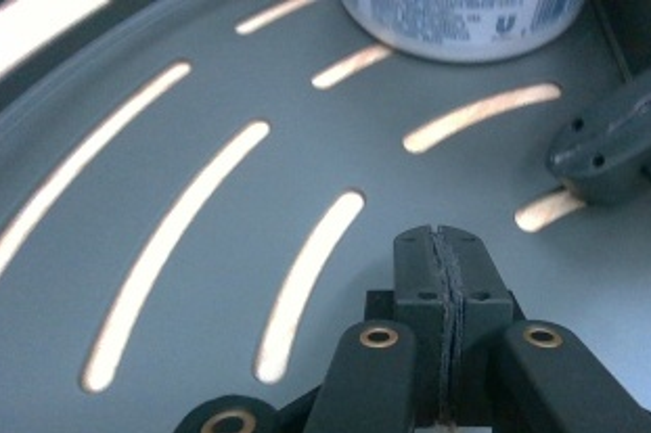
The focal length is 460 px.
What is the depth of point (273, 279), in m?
0.12
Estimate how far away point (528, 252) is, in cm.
12.1
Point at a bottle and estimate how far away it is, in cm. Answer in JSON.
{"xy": [444, 30], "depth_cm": 14.1}
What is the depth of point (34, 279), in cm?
11.7
